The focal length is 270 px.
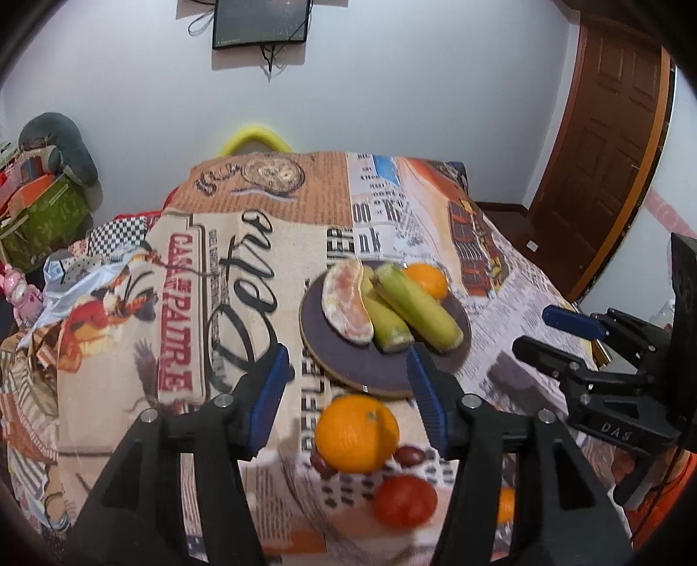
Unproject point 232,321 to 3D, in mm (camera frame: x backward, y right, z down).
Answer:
(-269, -126, 44)

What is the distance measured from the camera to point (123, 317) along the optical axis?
217 millimetres

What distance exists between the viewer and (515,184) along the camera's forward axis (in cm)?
174.9

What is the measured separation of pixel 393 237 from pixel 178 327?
0.330 m

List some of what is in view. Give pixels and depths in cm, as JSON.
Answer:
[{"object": "peeled segment", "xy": [346, 300], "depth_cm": 28.4}, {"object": "tomato", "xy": [404, 500], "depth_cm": 13.8}]

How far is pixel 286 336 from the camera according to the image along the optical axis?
270mm

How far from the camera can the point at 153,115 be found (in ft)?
2.583

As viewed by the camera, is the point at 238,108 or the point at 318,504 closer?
the point at 318,504

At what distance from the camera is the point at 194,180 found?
41.6cm

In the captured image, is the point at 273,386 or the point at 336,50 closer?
the point at 273,386

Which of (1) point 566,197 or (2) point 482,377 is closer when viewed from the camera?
(2) point 482,377

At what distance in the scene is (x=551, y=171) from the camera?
1.523m

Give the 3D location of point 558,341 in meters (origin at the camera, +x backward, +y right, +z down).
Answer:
(-0.300, 0.310, 0.091)

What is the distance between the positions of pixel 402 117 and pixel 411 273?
1.240m

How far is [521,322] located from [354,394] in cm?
25.6

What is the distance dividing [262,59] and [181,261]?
1052 mm

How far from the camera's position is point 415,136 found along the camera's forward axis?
4.226 ft

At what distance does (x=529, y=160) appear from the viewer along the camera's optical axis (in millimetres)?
1598
